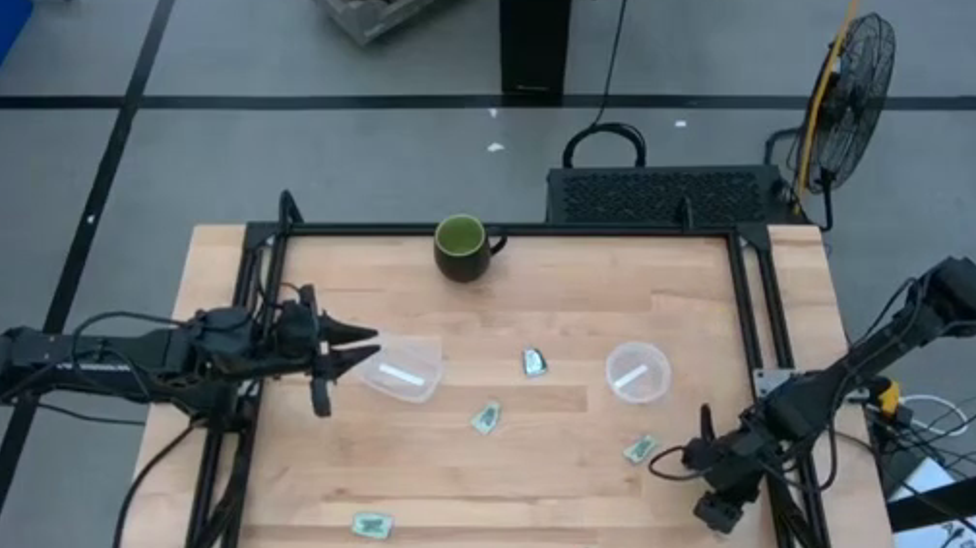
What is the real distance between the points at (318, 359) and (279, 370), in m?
0.054
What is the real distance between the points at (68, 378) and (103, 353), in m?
0.118
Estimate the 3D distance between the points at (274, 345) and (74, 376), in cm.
29.4
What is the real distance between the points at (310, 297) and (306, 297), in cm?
0.5
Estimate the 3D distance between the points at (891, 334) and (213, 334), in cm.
79.7
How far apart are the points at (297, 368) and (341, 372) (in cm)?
6.0
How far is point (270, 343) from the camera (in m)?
0.795
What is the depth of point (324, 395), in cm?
76.8
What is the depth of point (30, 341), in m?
0.758
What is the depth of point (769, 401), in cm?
81.4
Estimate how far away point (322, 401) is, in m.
0.767
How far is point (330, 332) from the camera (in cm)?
83.9
